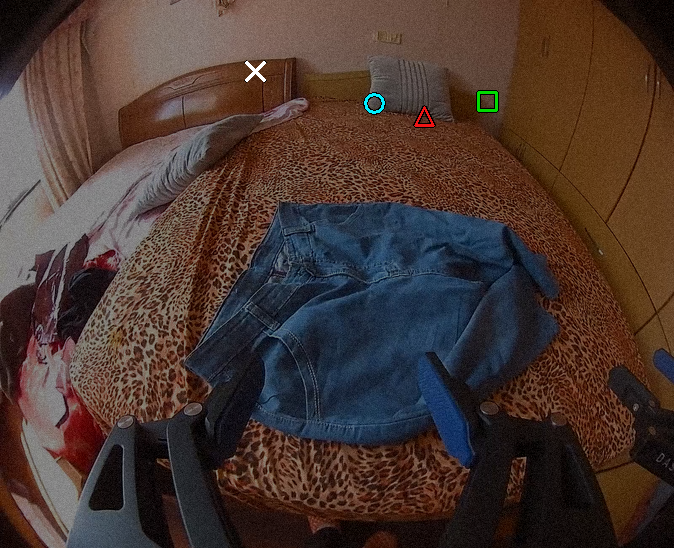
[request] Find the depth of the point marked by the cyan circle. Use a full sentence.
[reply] The distance from the camera to the point marked by the cyan circle comes out to 1094 millimeters.
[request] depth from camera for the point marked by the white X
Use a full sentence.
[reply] In this image, the depth of the point marked by the white X is roughly 1081 millimeters.
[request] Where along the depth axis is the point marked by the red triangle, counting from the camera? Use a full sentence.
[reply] The camera sees the point marked by the red triangle at a depth of 1095 millimeters.
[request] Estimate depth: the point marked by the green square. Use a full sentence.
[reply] From the viewpoint of this photo, the point marked by the green square is 1135 millimeters away.
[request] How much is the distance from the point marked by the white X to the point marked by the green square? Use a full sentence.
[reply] As the crow flies, the point marked by the white X to the point marked by the green square is 1427 millimeters.
